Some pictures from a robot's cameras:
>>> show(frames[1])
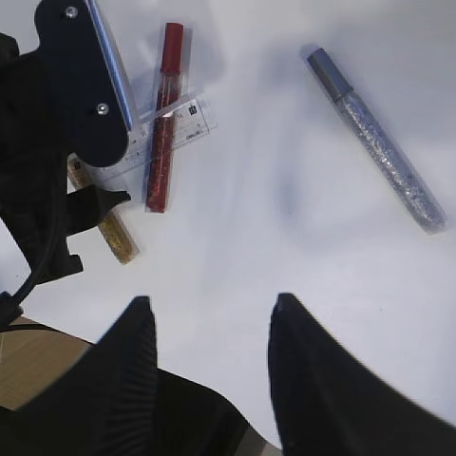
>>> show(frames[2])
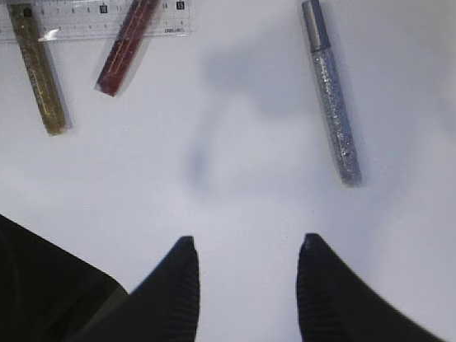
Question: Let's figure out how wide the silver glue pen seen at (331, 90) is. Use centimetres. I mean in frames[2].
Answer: 1.6

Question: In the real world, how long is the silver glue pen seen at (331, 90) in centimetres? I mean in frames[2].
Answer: 12.9

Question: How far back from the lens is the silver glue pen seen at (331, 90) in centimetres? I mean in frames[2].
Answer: 27.4

